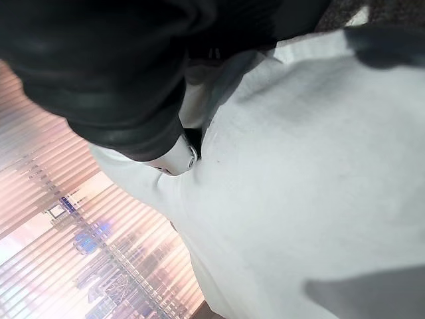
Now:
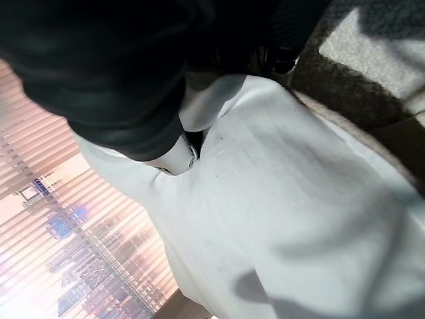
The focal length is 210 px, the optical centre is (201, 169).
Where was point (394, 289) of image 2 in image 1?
out of view
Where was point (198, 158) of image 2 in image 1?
moved
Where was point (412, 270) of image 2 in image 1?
out of view
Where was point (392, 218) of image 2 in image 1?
out of view
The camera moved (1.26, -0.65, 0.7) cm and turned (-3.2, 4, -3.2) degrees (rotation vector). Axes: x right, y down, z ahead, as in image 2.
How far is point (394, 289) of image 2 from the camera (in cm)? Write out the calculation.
Same point in image 1: out of view, so can't triangulate
Depth: about 6.5 cm
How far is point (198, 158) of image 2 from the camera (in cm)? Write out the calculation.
Same point in image 1: it moved, so can't triangulate
Depth: about 10.2 cm
